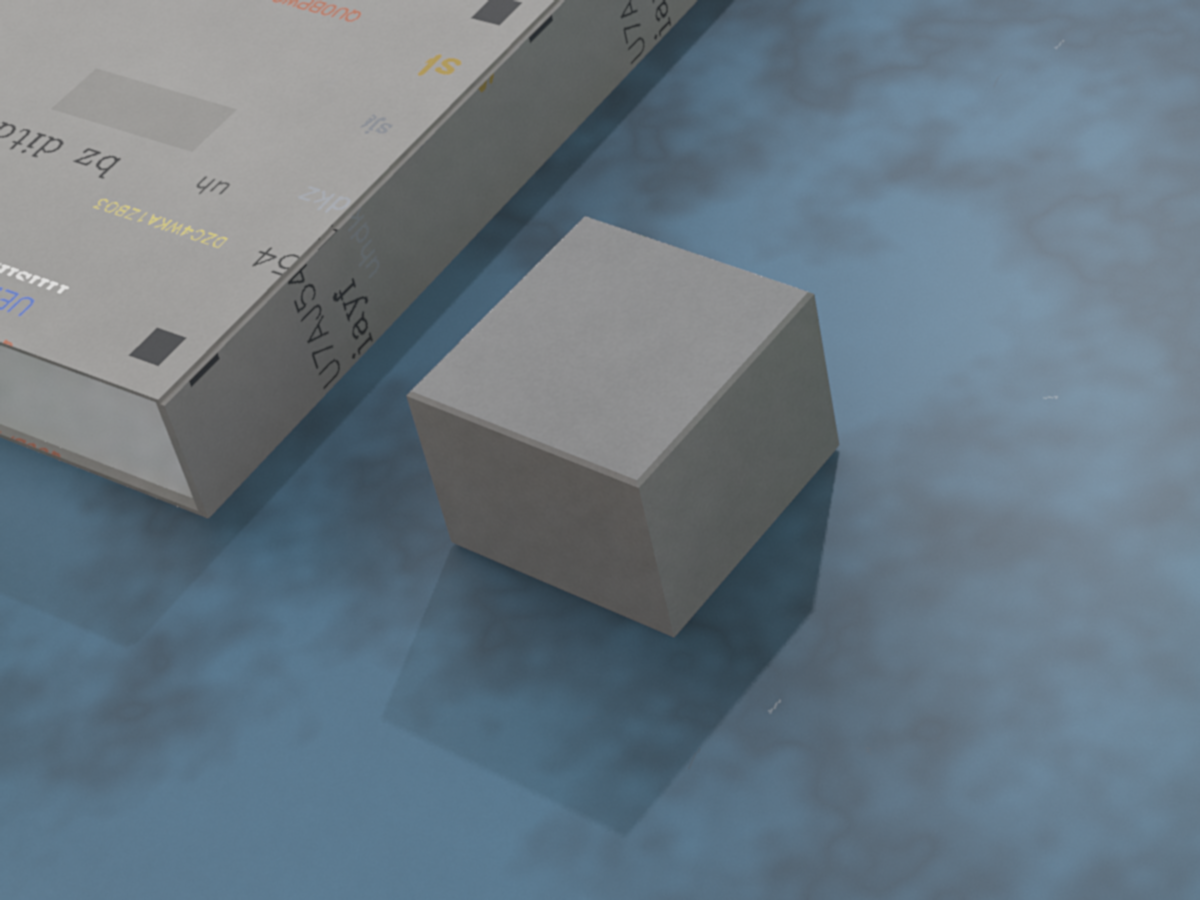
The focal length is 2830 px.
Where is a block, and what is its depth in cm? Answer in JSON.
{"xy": [628, 421], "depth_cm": 42.7}
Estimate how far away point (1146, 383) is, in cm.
46.3
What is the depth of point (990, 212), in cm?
50.1
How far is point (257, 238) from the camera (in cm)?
48.7
